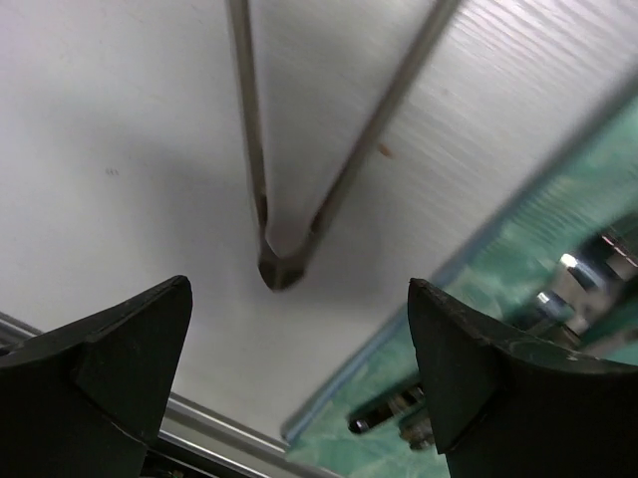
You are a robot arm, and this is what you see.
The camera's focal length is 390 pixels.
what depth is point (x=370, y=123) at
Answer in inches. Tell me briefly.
It's roughly 5.8 inches from the lens.

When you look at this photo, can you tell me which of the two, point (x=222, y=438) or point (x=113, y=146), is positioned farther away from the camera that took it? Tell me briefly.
Point (x=222, y=438) sits farther back.

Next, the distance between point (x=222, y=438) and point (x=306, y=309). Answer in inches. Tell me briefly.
roughly 5.7 inches

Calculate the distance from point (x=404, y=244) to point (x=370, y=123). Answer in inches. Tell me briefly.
The distance is about 2.2 inches.

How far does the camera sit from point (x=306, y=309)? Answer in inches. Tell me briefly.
I'd estimate 7.9 inches.

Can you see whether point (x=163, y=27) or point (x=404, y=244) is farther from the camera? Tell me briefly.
Point (x=404, y=244), it's more distant.

